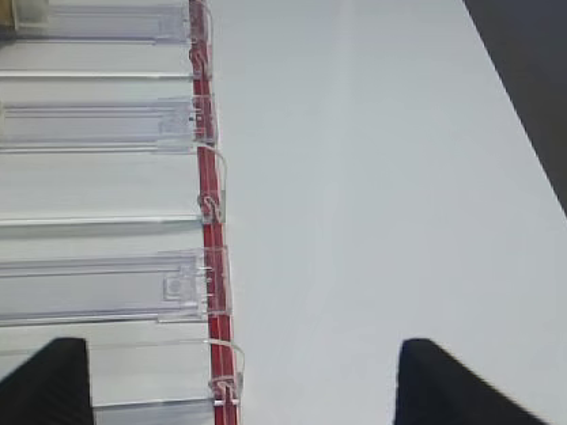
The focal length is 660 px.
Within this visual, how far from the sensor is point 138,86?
42.0 centimetres

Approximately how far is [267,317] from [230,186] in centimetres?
8.7

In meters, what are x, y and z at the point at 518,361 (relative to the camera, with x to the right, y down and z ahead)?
(0.114, 0.073, 0.328)

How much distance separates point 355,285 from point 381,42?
208 mm

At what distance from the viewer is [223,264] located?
13.47 inches

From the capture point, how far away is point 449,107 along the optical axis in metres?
0.441

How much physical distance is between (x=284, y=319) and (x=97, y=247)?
104 mm

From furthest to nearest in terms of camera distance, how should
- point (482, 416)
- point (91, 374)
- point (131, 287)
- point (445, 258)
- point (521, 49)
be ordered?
point (521, 49) > point (445, 258) > point (131, 287) > point (91, 374) > point (482, 416)

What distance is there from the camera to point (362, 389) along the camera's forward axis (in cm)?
30.8

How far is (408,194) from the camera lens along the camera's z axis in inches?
15.31

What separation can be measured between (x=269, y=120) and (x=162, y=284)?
13.7 centimetres

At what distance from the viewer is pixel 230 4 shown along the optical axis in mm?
486

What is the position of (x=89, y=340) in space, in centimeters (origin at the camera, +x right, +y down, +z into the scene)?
(-9.1, 6.0, 30.6)

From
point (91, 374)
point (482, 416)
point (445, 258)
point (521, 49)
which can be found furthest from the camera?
point (521, 49)

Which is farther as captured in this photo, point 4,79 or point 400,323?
point 4,79

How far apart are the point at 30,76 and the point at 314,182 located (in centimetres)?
19.2

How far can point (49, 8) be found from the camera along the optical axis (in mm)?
432

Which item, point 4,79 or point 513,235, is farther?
point 4,79

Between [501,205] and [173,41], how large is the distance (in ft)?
0.779

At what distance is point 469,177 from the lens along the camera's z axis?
40.4 centimetres

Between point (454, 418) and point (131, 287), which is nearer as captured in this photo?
point (454, 418)

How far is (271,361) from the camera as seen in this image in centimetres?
31.1

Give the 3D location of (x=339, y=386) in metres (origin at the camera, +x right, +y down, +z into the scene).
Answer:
(0.026, 0.081, 0.308)
